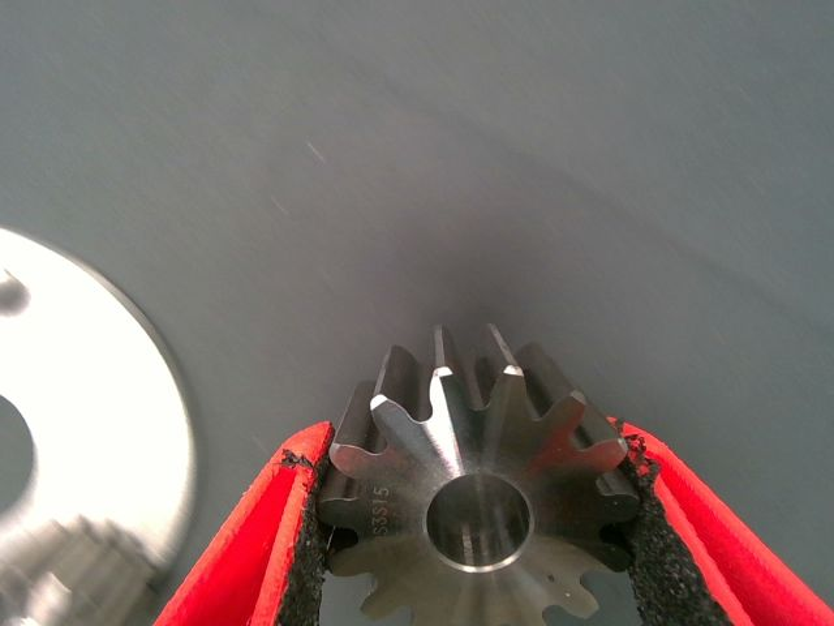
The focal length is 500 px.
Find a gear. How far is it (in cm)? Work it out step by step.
Pixel: (476, 489)
Edges: (329, 475), (620, 475)
Size in the image = 620 - 329 = 291 px
Physical size ≈ 4.6 cm
Depth = focal length × physical size / size in the image = 500 × 4.6 / 291 = 7.9 cm
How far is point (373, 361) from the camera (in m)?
0.162
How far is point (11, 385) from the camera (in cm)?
14.9
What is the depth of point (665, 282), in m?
0.167
